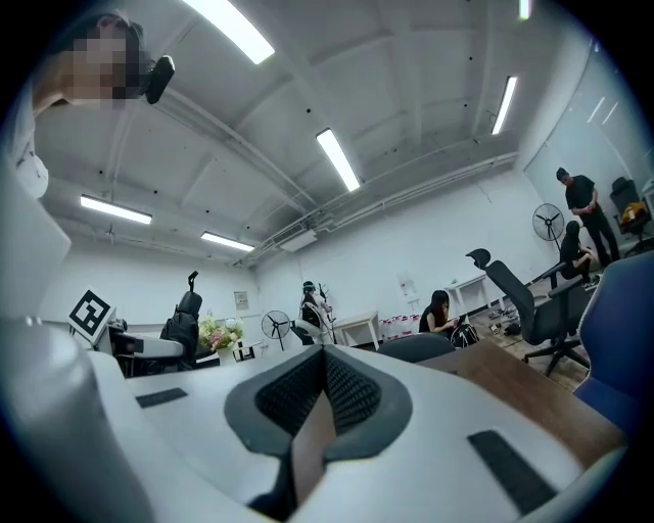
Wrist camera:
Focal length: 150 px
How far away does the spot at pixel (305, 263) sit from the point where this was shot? About 4043 mm.
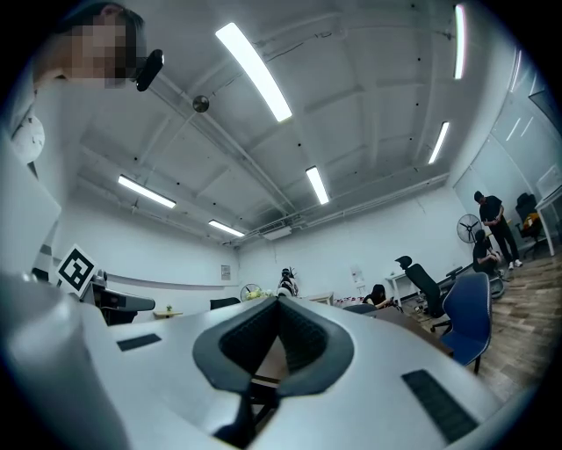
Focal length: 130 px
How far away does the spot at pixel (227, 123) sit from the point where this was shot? About 1777 mm.
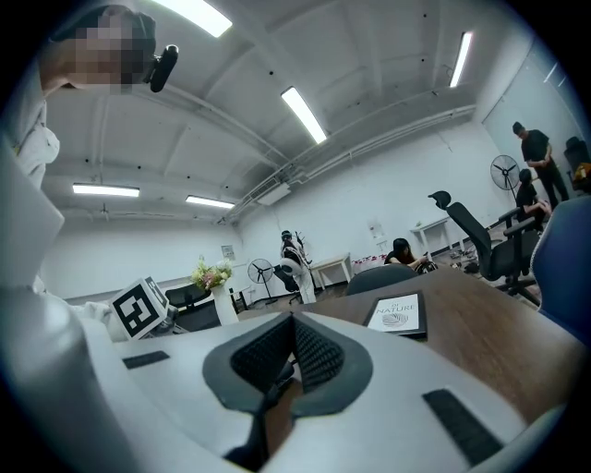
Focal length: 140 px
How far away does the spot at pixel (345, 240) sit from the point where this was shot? About 3097 mm.
